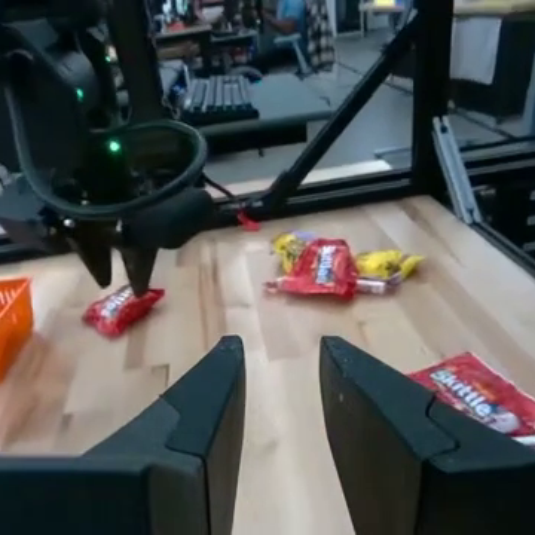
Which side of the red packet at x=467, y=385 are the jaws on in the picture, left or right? left
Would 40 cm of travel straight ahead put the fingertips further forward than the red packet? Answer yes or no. Yes.
